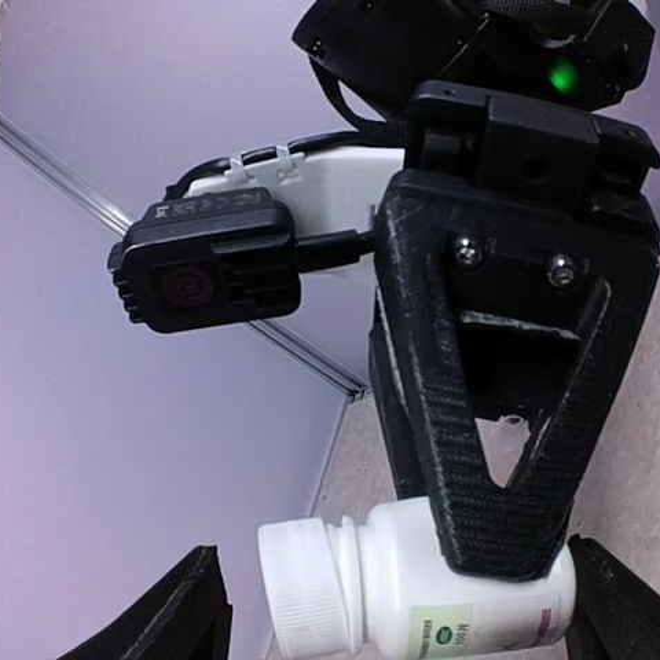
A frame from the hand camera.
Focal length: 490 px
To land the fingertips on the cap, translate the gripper 0.015 m left, 0.022 m up and 0.016 m back.
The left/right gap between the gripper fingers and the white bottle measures 0.008 m left.
